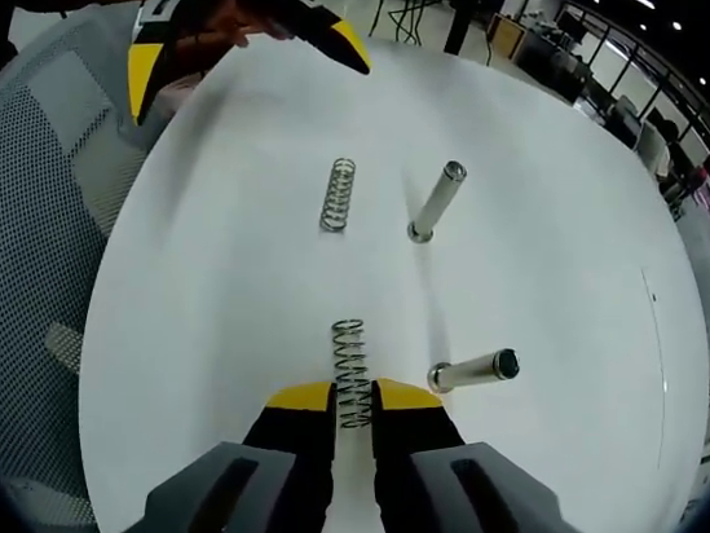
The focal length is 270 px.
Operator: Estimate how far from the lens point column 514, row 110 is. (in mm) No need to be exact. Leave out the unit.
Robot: 308
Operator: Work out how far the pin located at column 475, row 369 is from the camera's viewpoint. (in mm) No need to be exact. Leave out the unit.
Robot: 95
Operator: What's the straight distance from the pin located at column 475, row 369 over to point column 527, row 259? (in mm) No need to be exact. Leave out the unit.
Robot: 124
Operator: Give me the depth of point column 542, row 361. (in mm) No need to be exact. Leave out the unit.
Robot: 141
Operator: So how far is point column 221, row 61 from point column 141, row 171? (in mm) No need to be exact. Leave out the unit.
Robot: 234
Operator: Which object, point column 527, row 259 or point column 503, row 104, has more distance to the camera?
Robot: point column 503, row 104
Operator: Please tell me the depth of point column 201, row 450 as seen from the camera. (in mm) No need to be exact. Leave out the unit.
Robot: 95
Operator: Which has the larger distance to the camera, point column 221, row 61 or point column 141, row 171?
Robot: point column 221, row 61
